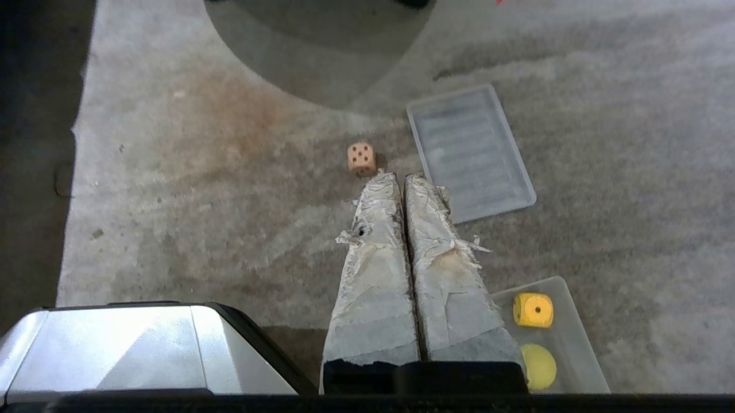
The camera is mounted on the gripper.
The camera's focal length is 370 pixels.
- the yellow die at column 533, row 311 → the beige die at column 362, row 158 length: 39.2 cm.
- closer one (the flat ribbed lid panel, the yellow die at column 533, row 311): The yellow die.
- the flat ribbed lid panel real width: 18.9 cm.
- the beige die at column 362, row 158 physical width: 5.4 cm.
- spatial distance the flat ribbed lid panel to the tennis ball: 39.8 cm.
